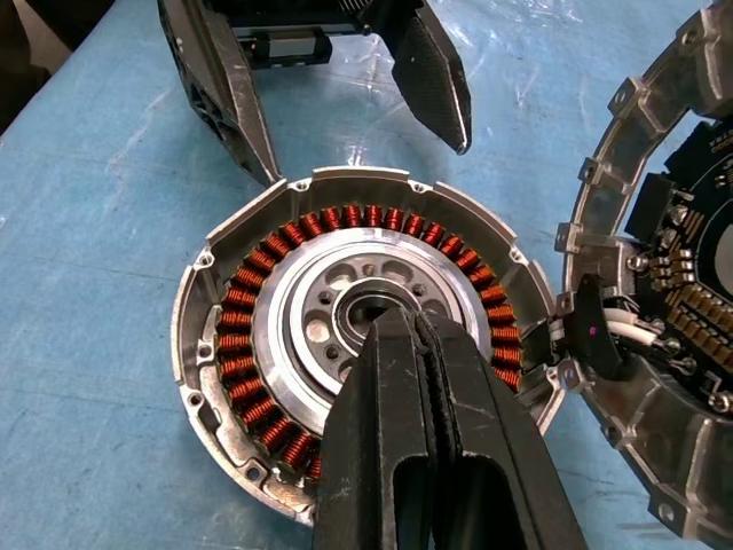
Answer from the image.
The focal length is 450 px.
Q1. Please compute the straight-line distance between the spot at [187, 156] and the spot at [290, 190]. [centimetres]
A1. 5.4 centimeters or so.

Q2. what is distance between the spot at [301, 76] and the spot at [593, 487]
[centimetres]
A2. Just about 18.5 centimeters.

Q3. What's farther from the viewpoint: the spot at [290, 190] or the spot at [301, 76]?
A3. The spot at [301, 76] is deeper.

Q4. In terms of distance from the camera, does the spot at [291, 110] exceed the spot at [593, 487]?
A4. yes

